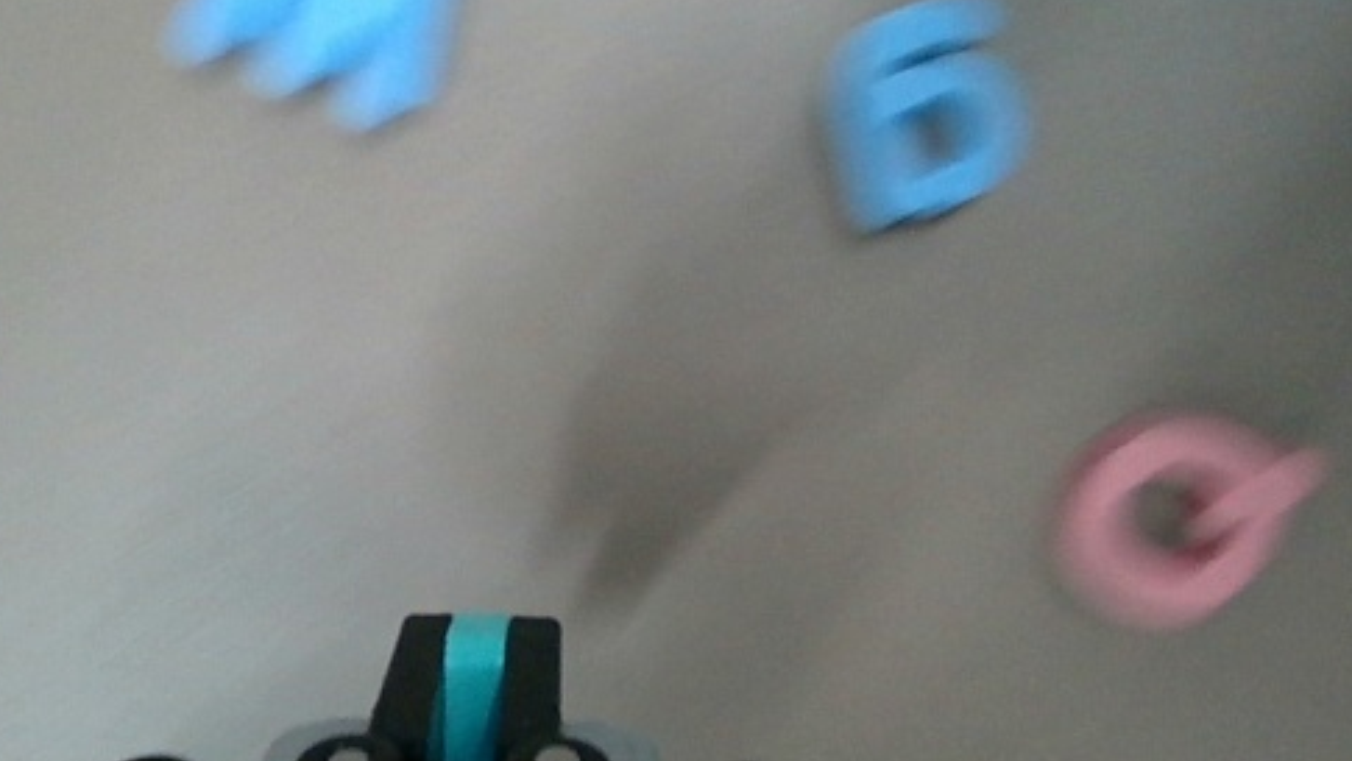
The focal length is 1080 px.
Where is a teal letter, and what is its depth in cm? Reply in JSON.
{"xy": [461, 734], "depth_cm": 13.7}
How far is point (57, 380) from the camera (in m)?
0.194
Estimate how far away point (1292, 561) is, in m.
0.180
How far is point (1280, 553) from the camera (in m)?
0.180
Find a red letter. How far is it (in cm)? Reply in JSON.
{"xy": [1174, 517], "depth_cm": 17.8}
